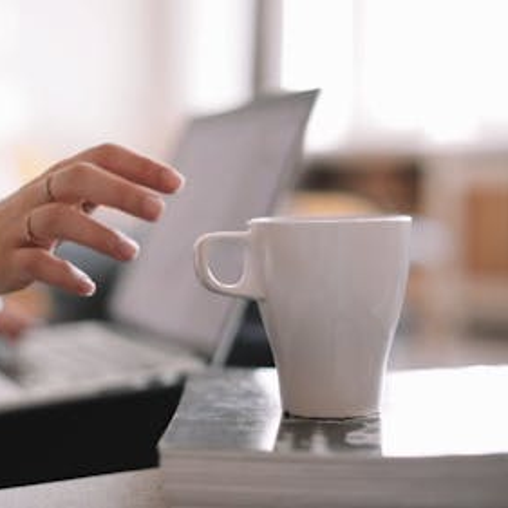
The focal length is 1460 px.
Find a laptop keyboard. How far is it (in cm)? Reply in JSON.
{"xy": [94, 358], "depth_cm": 104.7}
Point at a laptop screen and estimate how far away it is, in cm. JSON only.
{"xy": [206, 205], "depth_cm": 100.9}
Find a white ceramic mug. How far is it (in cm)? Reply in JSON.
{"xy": [322, 302], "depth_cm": 67.1}
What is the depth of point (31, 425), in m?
0.92
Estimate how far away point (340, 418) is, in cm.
67.8
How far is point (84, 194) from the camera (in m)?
0.72
